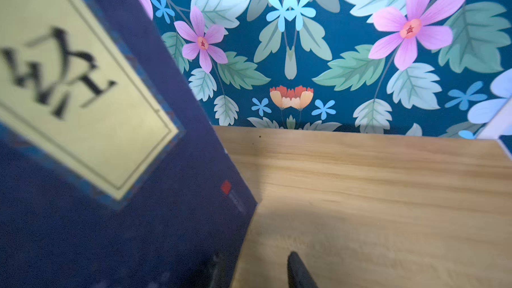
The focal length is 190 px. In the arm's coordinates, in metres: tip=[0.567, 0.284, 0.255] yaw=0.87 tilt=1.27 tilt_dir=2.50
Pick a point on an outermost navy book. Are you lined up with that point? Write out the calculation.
Outermost navy book: pixel (117, 209)
Where the gripper would land if lowered vertically: (256, 274)
Gap right in the image ≈ -0.027 m
Gap up in the image ≈ -0.005 m, after correcting for the viewing angle (in raw pixels, the point is above the landing spot)
Image right, in the arm's axes = (cos(yaw), sin(yaw)) = (cos(0.87), sin(0.87)) = (0.645, 0.764)
Image up, in the arm's axes = (-sin(yaw), cos(yaw)) = (-0.764, 0.645)
Move = gap right × image right + gap up × image up = -0.027 × (0.645, 0.764) + (-0.005) × (-0.764, 0.645) = (-0.014, -0.024) m
Target = tip + move = (0.567, 0.284) + (-0.014, -0.024) = (0.553, 0.260) m
Distance to move = √((-0.014)² + (-0.024)²) = 0.028 m
Lined up (within 0.02 m)? 0.028 ≥ 0.02, so no
